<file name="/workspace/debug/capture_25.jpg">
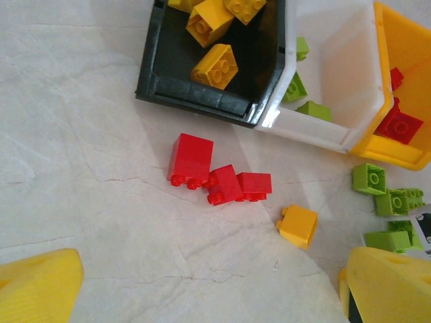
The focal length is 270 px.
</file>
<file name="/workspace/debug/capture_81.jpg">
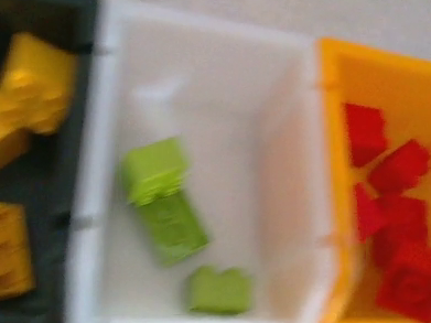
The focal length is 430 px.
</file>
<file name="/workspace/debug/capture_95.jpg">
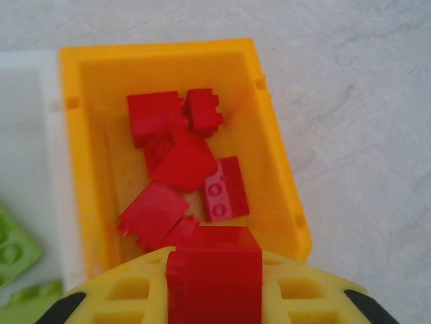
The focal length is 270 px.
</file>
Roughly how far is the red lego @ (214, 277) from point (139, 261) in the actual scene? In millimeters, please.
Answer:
My estimate is 30 mm.
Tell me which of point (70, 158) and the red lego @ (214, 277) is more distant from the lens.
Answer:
Point (70, 158) is farther.
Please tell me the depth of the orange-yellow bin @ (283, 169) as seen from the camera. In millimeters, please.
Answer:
Maybe 160 mm.
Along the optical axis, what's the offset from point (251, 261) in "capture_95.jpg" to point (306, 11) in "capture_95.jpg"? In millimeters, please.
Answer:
236 mm behind.
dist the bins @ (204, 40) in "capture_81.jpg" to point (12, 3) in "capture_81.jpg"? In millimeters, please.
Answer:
Looks like 100 mm.
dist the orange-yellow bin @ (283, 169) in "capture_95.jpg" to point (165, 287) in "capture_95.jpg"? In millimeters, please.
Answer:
The distance is about 113 mm.
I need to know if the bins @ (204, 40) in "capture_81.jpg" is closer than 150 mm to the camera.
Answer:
No
